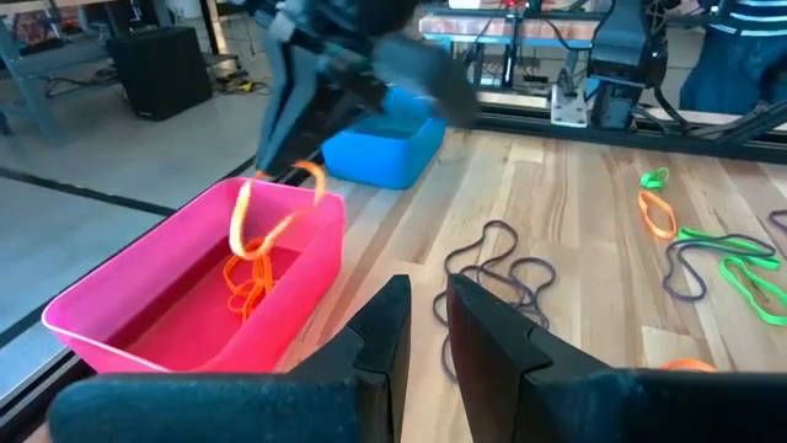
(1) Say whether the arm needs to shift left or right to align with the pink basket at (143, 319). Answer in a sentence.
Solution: Horizontally, the pink basket at (143, 319) is offset from the gripper to the left.
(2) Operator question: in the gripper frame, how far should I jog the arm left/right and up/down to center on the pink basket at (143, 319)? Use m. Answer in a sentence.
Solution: The in-plane displacement from the gripper axis to the pink basket at (143, 319) amounts to 0.203 metres left and 0.114 metres down.
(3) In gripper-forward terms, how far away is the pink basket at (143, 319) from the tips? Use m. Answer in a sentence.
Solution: Moving straight along its axis, the tool tip reaches the level of the pink basket at (143, 319) after 0.161 metres.
